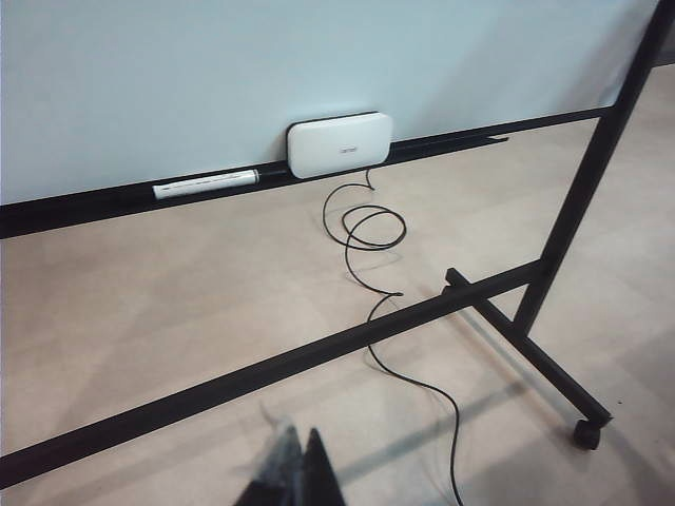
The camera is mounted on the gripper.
[request] gripper has to go left to reach the whiteboard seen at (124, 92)?
[reply] Yes.
[request] How far should the end effector advance along its axis to be level with the whiteboard? I need it in mm. A rough figure will do. Leave out the unit.
[reply] 374
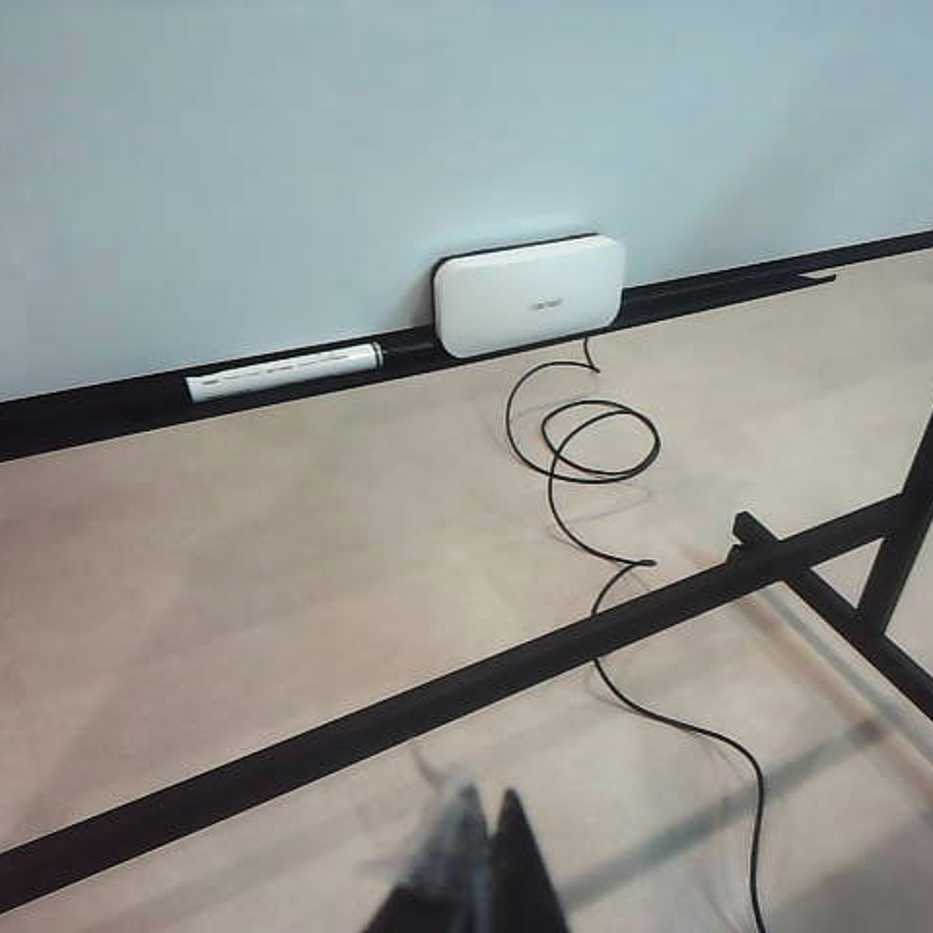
[request] gripper has to go left to reach the whiteboard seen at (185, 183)?
[reply] Yes.
[request] How far should the end effector advance along its axis to be level with the whiteboard? I need it in mm. A rough figure will do. Leave out the unit.
[reply] 380
